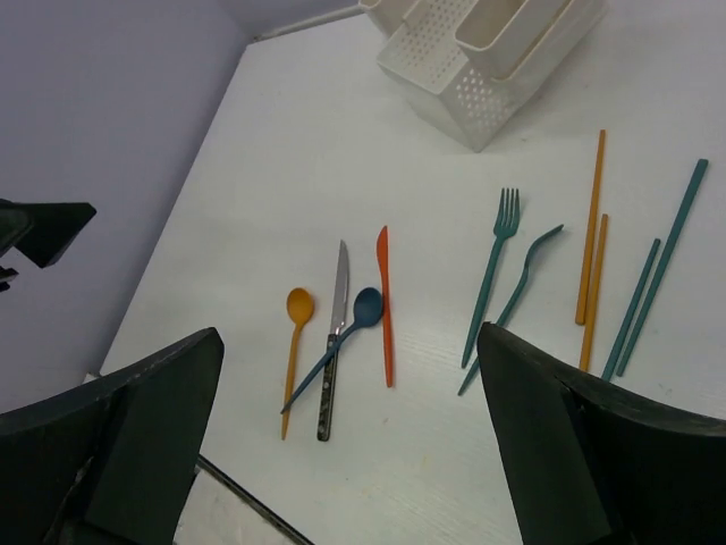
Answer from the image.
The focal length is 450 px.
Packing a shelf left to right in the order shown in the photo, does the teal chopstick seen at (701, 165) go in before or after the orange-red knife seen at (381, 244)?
After
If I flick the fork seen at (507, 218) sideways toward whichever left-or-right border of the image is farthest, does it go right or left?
Left
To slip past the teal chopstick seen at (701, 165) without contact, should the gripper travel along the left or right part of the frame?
Left
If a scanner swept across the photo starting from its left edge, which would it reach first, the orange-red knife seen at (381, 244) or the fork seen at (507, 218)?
The orange-red knife
